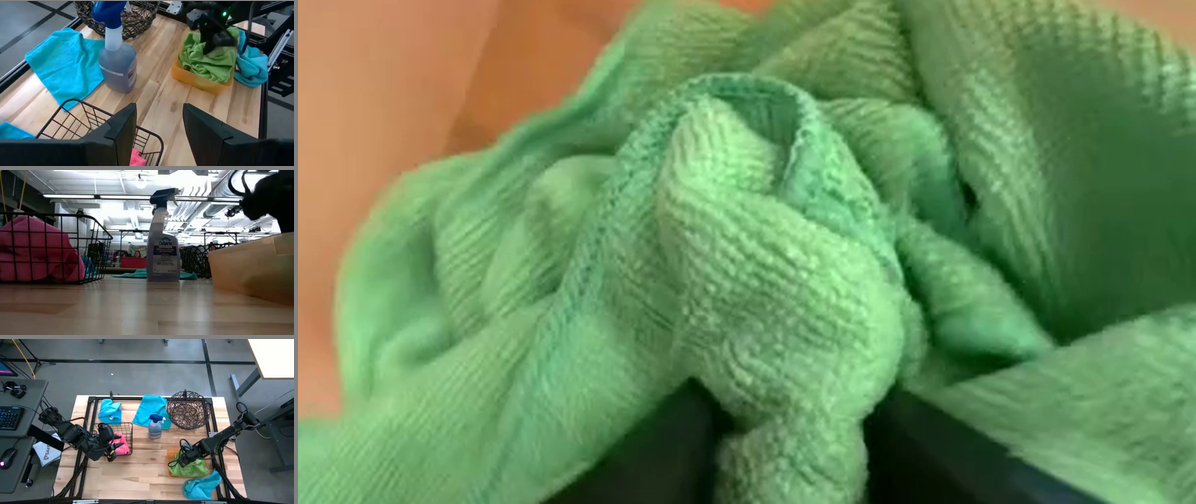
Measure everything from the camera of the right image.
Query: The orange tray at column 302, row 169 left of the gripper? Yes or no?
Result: Yes.
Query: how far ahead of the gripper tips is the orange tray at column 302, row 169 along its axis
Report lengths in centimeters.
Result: 9.4 centimeters.
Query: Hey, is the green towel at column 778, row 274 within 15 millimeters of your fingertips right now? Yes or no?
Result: No.
